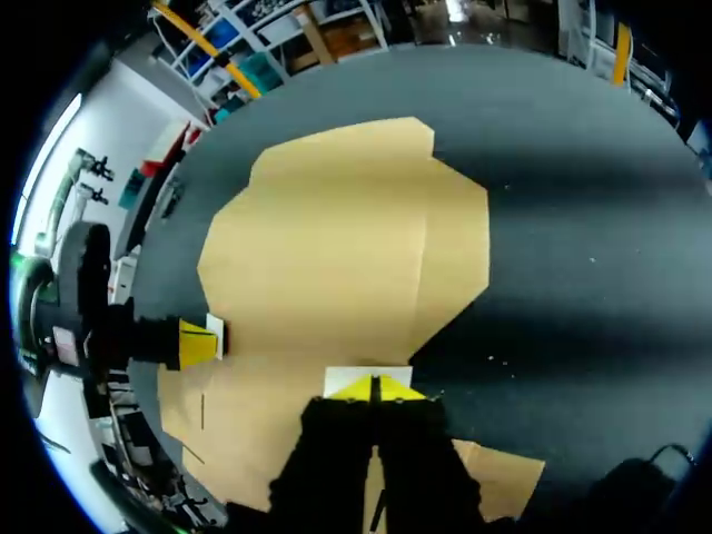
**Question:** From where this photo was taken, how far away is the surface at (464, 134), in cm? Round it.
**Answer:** about 14 cm

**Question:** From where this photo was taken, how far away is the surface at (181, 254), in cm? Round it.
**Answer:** about 25 cm

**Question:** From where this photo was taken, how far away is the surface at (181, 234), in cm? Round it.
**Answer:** about 26 cm

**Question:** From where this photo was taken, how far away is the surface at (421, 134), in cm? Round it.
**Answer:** about 15 cm

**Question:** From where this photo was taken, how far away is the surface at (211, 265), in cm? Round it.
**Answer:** about 20 cm

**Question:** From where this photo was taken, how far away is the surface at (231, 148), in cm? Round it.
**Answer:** about 27 cm

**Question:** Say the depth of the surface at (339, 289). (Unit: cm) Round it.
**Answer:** about 14 cm

